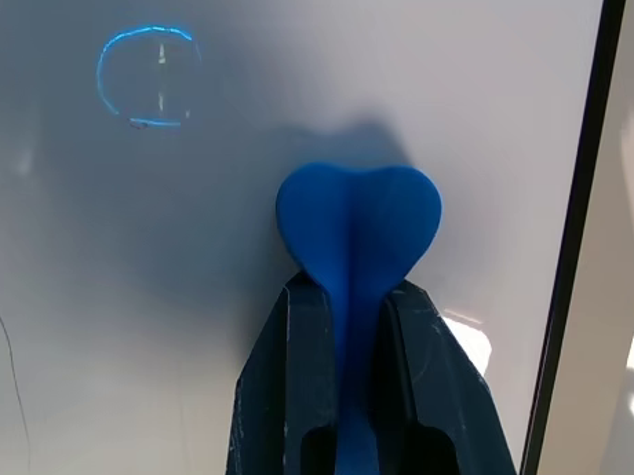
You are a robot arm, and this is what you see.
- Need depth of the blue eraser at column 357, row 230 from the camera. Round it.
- 11 cm.
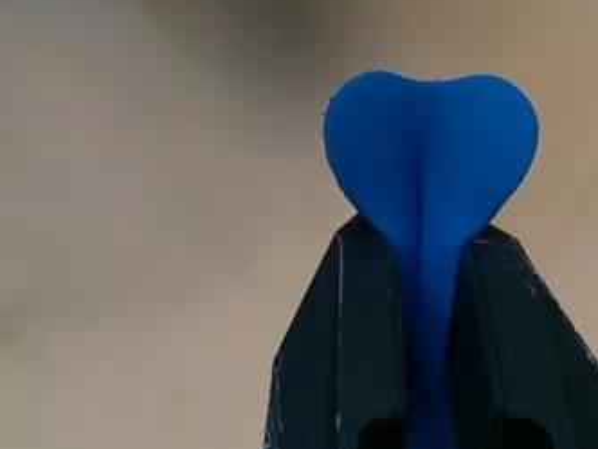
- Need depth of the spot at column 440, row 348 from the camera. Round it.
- 11 cm.
